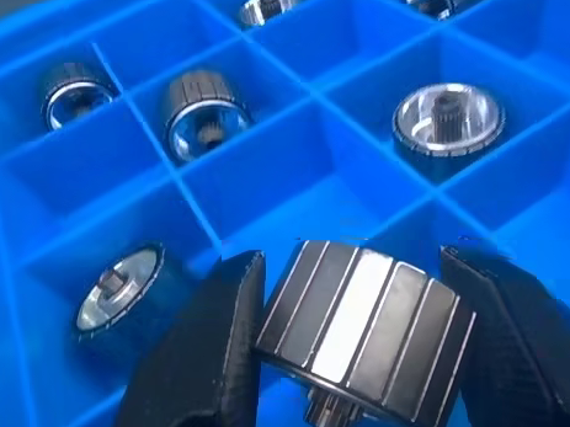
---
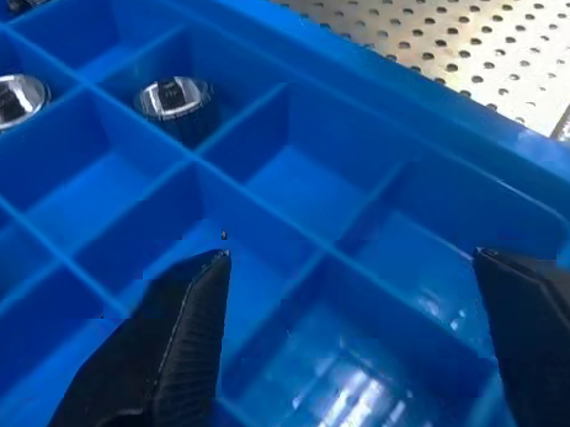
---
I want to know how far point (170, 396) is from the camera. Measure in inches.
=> 2.6 in
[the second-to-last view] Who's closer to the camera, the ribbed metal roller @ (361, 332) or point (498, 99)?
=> The ribbed metal roller @ (361, 332)
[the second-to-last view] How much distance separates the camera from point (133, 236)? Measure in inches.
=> 6.2 in
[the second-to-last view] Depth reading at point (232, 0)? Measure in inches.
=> 9.3 in
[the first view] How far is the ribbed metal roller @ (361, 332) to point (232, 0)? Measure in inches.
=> 8.0 in
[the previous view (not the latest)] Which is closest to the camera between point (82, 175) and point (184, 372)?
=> Point (184, 372)
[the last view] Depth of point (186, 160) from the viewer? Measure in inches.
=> 6.5 in
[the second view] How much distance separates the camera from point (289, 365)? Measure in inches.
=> 6.1 in
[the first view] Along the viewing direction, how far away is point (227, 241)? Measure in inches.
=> 6.7 in
